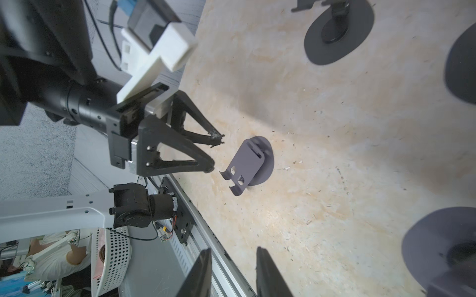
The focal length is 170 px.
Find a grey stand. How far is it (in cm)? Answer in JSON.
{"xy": [252, 164], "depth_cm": 28.1}
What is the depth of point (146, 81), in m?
0.16
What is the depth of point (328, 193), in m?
0.21
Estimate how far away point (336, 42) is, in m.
0.23
